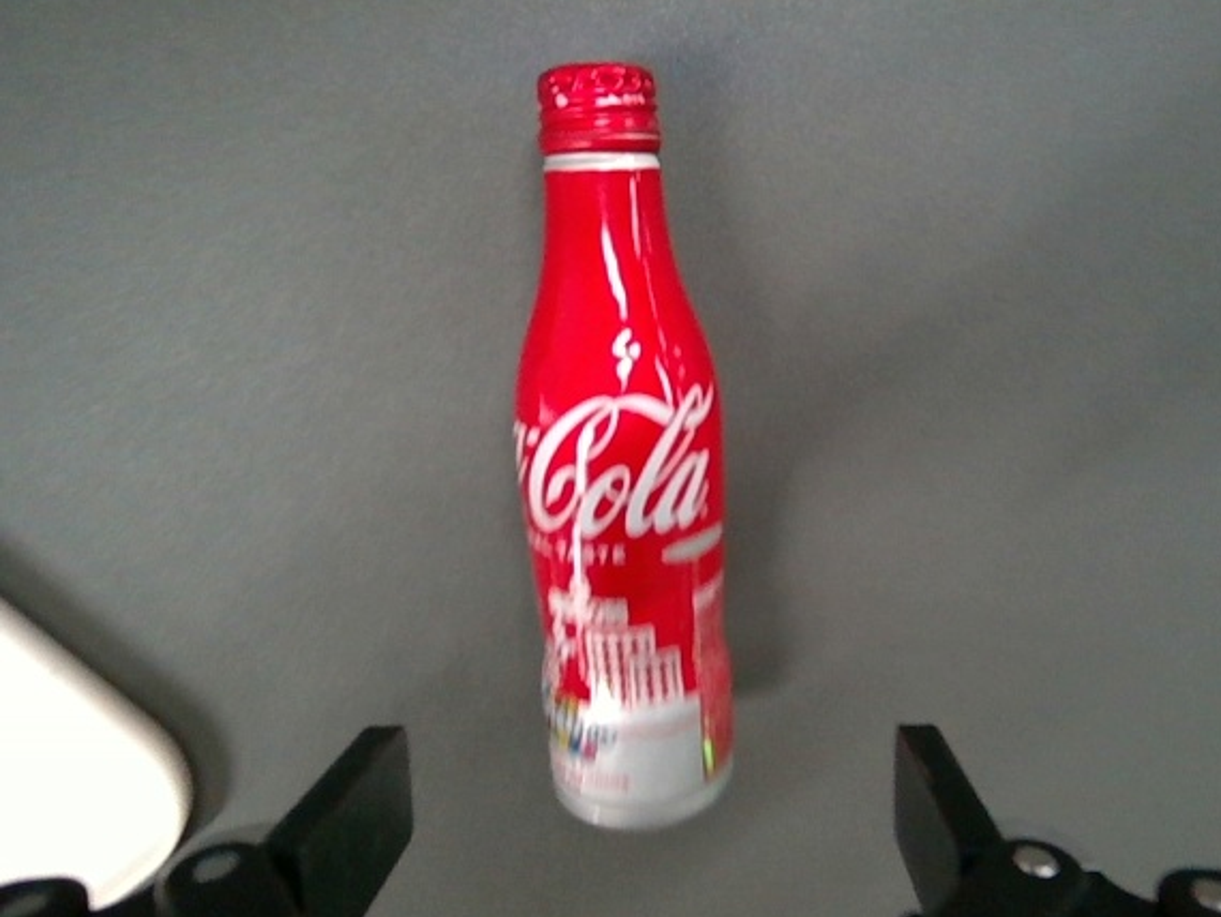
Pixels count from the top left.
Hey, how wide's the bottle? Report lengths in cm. 4.8
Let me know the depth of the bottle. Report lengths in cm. 18.4
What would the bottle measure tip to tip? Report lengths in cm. 18.5
